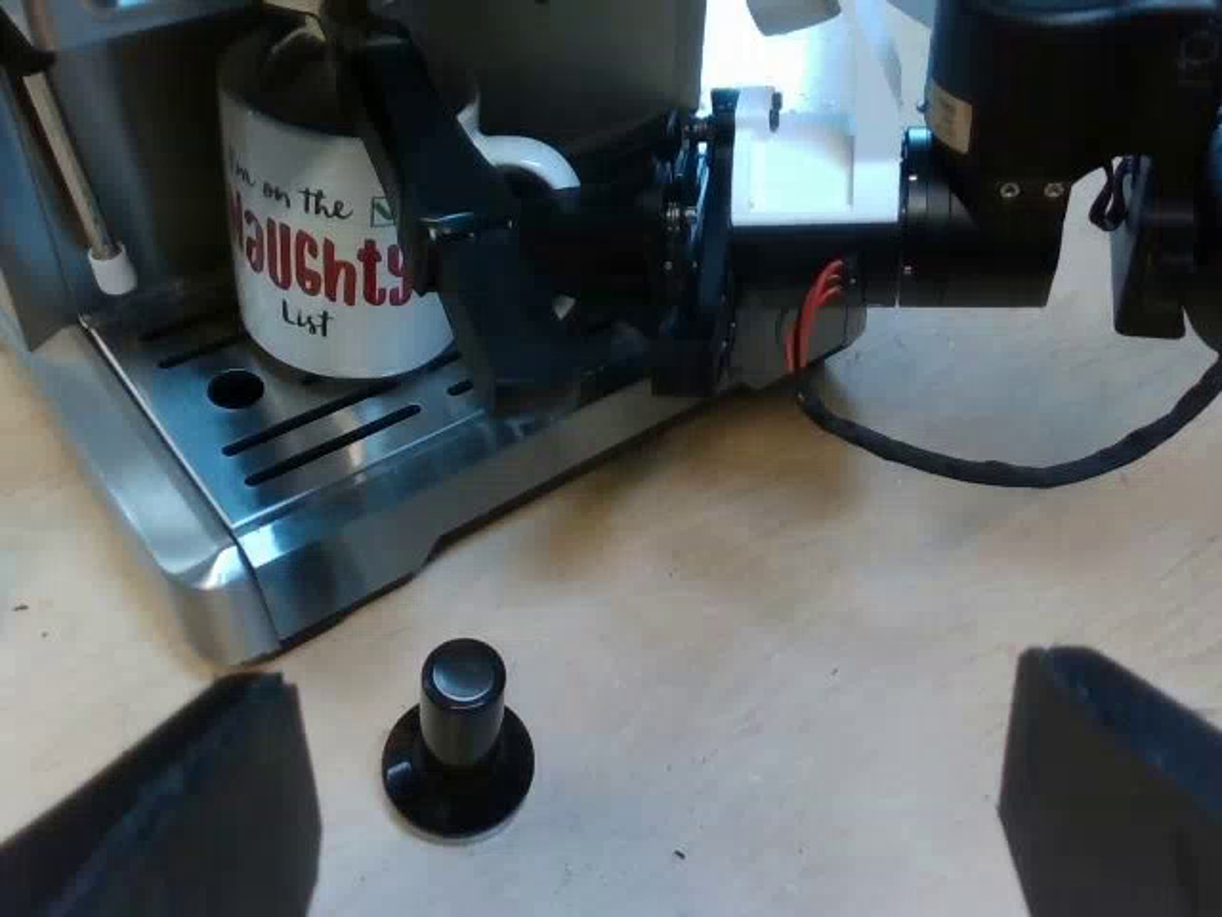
Input: Which direction, right or left, would a camera pan that heads away from the white mug?
Output: right
Input: Hooking the white mug and towing it rightward across the picture would take it which way, toward the centre or away from the centre?
Output: toward the centre
